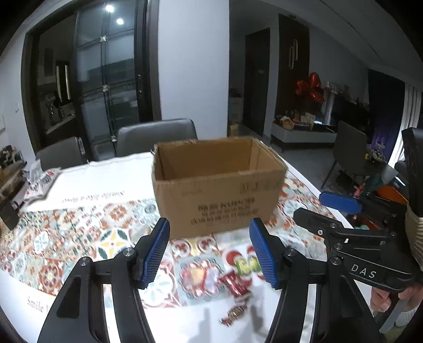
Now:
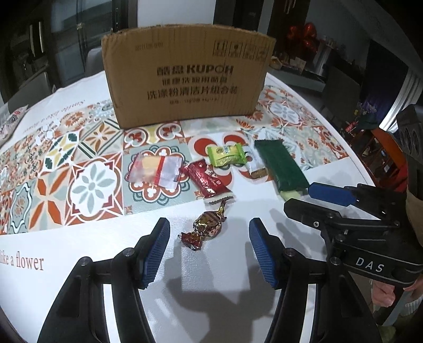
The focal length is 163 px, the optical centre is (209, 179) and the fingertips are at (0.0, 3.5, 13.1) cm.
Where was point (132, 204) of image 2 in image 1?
[186, 300]
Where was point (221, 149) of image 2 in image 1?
[245, 262]
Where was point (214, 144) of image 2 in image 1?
[240, 256]
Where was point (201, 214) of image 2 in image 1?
[232, 307]
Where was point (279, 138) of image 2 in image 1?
[288, 241]
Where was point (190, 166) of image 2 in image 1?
[225, 278]
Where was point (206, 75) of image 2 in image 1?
[235, 207]
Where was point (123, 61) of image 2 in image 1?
[172, 202]
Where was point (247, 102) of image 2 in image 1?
[265, 216]
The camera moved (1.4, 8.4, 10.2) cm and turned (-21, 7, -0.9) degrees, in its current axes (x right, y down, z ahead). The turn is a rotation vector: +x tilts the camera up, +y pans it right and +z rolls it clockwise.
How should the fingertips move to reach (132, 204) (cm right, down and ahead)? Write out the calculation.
In image 1: (186, 300)
Lens distortion: significant, but it mostly cancels in the depth
With the camera's turn undone = (186, 300) rotated by (21, -7, 0.9) degrees = (170, 226)
Disparity in x = 170 - 132 = 38 px
Pixels from centre = 170 - 209 = -39 px
Depth = (focal length * move right - pixels from centre * move ahead) / disparity = (163 * 1.4 - (-39) * 10.2) / 38 = (228.2 - (-397.8)) / 38 = 626 / 38 = 16.5 cm
Right of the camera ~ -8.6 cm
Down from the camera ~ 2.8 cm
From the fingertips = (right, down, depth) - fingertips = (-8.6, 2.8, 16.5) - (0.0, 3.5, 13.1) = (-8.6, -0.7, 3.4) cm
If I closed now, would that point be between the fingertips? no
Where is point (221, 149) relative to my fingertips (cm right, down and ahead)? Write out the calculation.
In image 1: (245, 262)
Lens distortion: too large to triangulate
Estimated depth ~ 20.5 cm
Right of the camera = (x - centre x) * depth / focal length = (221 - 209) * 20.5 / 163 = 1.5 cm
Down from the camera = (y - centre y) * depth / focal length = (149 - 179) * 20.5 / 163 = -3.8 cm
From the fingertips = (right, down, depth) - fingertips = (1.5, -3.8, 20.5) - (0.0, 3.5, 13.1) = (1.5, -7.3, 7.4) cm
If I closed now, would that point be between the fingertips? no
